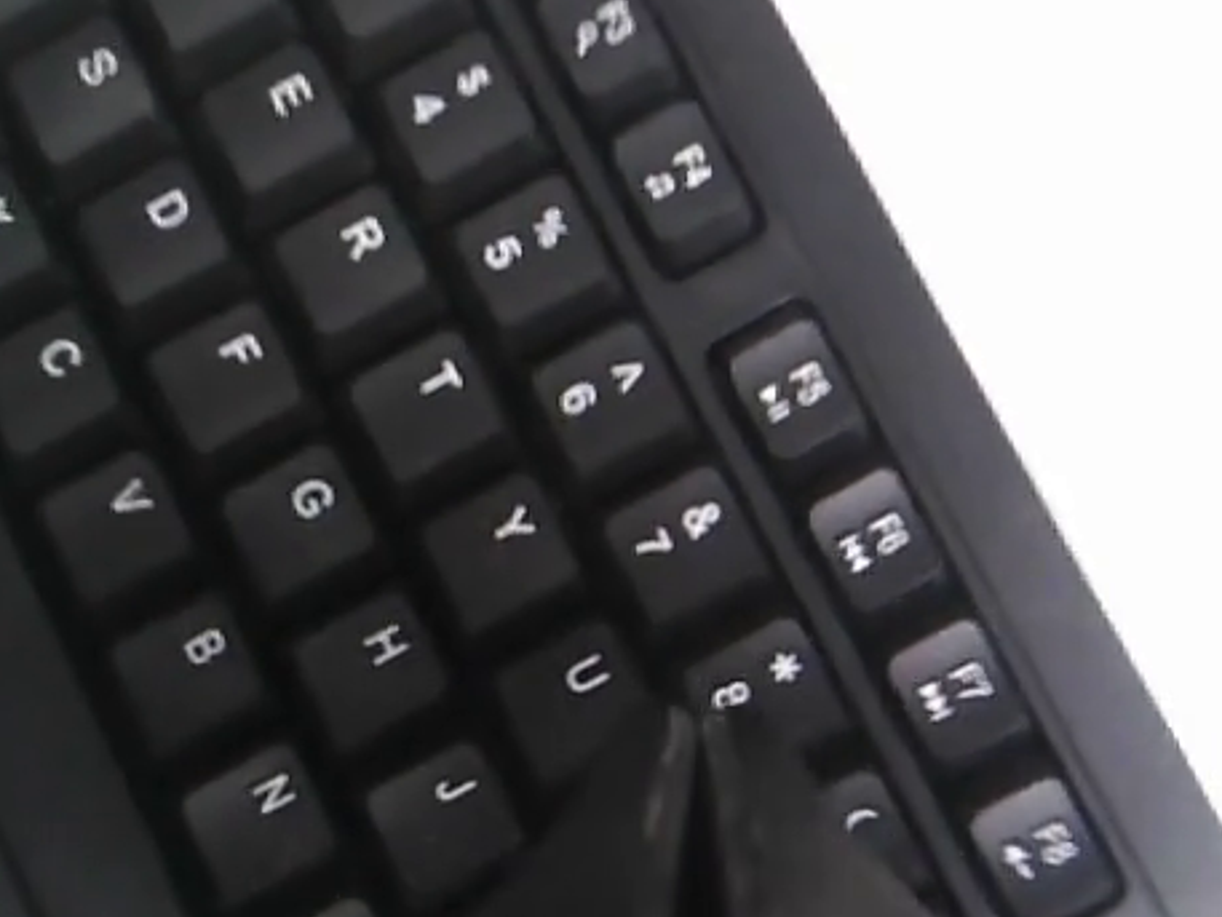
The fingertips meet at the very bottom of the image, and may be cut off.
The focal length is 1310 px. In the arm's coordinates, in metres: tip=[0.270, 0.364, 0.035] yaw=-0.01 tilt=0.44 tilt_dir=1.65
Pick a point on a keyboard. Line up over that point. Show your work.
Keyboard: pixel (394, 362)
Spot straight below the gripper: (699, 825)
Gap right in the picture ≈ -0.036 m
Gap up in the picture ≈ 0.052 m
Picture right, in the arm's axes = (cos(yaw), sin(yaw)) = (cos(-0.01), sin(-0.01)) = (1.000, -0.010)
Picture up, in the arm's axes = (-sin(yaw), cos(yaw)) = (0.010, 1.000)
Move = gap right × picture right + gap up × picture up = -0.036 × (1.000, -0.010) + 0.052 × (0.010, 1.000) = (-0.035, 0.052) m
New position = tip + move = (0.270, 0.364) + (-0.035, 0.052) = (0.235, 0.416) m
Distance to move = √((-0.035)² + 0.052²) = 0.063 m
Lined up already (within 0.02 m)? 0.063 ≥ 0.02, so no
